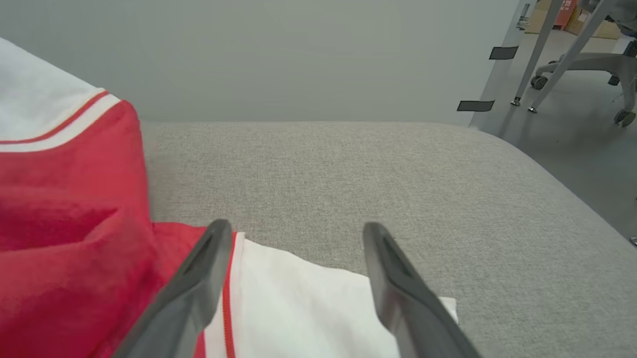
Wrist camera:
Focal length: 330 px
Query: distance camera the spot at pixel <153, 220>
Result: ~20.4 centimetres
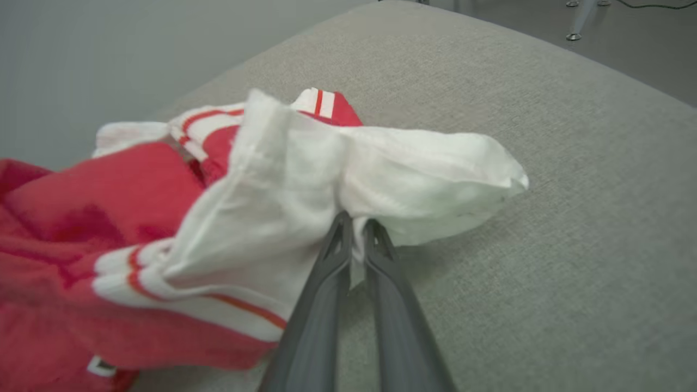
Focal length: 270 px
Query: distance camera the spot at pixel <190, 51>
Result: ~53.9 centimetres
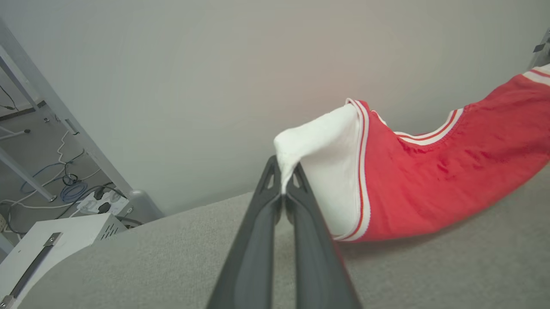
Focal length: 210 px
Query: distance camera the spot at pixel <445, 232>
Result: ~21.0 centimetres
